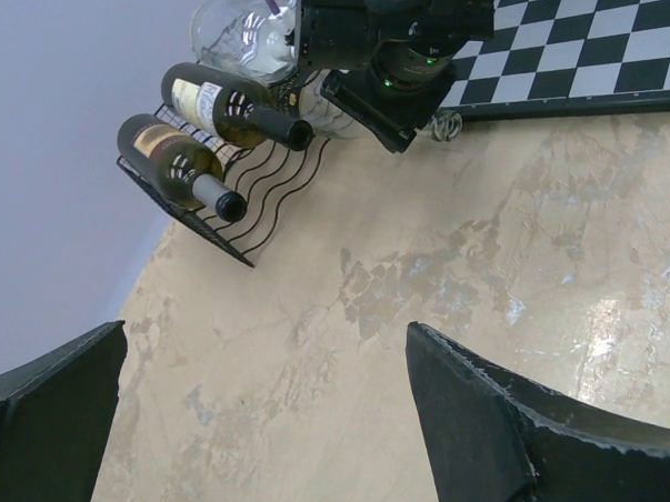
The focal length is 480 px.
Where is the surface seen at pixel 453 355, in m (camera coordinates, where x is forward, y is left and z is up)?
(0.113, -0.027, -0.024)

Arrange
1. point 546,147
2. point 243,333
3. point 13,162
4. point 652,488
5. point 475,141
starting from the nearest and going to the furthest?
point 652,488
point 546,147
point 475,141
point 243,333
point 13,162

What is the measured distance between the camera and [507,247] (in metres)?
0.45

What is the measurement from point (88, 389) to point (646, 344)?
374 mm

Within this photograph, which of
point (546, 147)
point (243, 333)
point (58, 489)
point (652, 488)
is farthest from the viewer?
point (243, 333)

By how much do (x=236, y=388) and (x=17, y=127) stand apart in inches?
18.33

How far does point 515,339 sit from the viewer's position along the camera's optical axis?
40.4 centimetres

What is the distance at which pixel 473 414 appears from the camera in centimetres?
9.9

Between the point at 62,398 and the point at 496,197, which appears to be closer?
the point at 62,398

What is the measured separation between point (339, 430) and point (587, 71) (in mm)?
407

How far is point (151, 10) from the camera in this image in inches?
28.96

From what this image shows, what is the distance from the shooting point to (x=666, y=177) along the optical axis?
0.41m

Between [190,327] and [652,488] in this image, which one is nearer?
[652,488]

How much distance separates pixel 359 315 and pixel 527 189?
0.20 m

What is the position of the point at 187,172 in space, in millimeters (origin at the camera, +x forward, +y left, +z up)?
(487, 155, 82)

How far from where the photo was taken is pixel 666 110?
42.9 cm

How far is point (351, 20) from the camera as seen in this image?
32.0cm

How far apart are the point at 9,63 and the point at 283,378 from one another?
1.802ft

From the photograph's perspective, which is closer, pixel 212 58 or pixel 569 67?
pixel 569 67

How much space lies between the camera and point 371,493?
0.40 m

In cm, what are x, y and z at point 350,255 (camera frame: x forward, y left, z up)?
(53.4, -1.6, -0.6)

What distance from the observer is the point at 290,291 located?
1.824ft

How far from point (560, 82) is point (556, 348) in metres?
0.26
